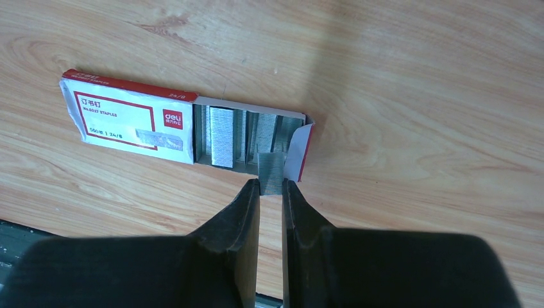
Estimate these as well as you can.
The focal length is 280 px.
Question: Give me the width of the silvery staple strip at (x=221, y=115), please. Use millimeters. Digits only.
Answer: 12

Question: Depth reading at the silvery staple strip at (x=221, y=115) (millimeters)? Digits only.
Answer: 134

Question: Give me the depth of the white-and-red box. Use millimeters. Digits only.
Answer: 139

